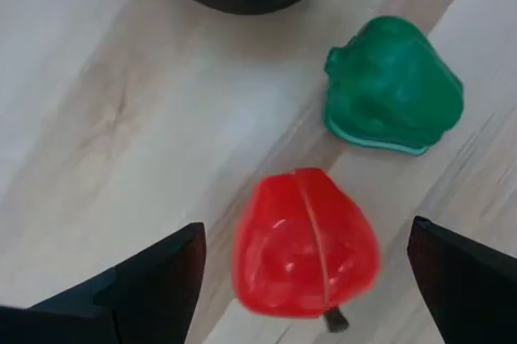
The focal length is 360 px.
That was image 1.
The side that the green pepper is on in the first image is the right.
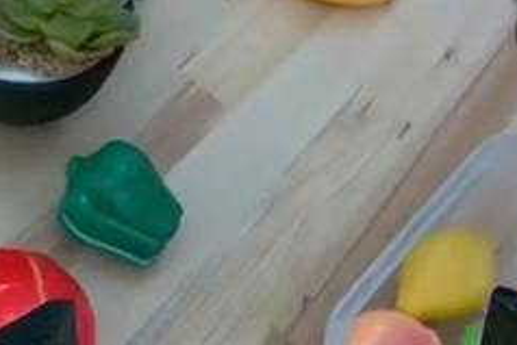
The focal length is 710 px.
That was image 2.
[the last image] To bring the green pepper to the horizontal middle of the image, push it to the right.
